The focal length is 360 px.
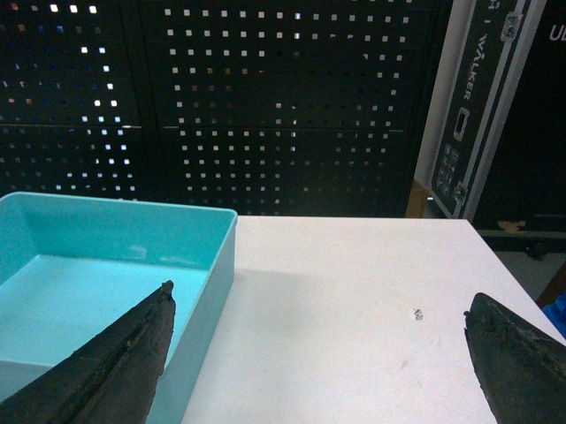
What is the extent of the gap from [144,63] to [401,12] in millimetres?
528

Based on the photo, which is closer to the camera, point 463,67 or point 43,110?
point 43,110

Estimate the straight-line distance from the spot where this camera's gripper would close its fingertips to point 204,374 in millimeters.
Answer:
309

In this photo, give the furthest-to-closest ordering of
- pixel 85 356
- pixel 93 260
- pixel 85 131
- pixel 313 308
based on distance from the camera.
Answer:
pixel 85 131 > pixel 93 260 > pixel 313 308 > pixel 85 356

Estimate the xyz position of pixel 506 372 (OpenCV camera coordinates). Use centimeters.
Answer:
(5.1, 3.6, 8.3)

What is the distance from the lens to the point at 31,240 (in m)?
0.496

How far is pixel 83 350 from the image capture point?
72mm

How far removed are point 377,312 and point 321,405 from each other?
5.69 inches

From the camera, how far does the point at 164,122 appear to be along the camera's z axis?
797mm

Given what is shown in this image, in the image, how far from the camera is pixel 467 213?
1507 mm

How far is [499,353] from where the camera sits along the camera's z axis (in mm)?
85

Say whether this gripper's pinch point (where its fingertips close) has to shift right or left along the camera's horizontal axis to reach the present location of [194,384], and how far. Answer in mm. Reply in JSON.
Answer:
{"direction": "left", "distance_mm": 102}

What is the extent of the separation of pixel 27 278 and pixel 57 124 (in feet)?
1.549

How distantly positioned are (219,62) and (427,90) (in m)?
0.446

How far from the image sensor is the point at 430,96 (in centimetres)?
76.8

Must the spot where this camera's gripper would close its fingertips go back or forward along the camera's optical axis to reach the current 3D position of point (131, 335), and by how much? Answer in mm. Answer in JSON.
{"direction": "back", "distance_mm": 23}

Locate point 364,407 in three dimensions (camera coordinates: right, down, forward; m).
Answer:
(0.072, 0.181, 0.338)

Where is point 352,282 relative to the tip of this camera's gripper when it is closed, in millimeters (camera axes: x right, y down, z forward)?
(78, 64, 388)

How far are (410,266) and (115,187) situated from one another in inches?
28.52

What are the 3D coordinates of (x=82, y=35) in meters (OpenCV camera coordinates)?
(-0.413, -0.368, 0.703)

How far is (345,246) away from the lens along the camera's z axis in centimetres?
56.1

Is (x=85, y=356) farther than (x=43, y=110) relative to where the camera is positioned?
No

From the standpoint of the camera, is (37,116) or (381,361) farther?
(37,116)

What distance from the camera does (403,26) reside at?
0.705m

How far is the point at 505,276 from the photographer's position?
0.503m

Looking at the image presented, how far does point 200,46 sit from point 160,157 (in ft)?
0.890

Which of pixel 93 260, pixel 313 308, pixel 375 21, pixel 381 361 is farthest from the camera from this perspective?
pixel 375 21
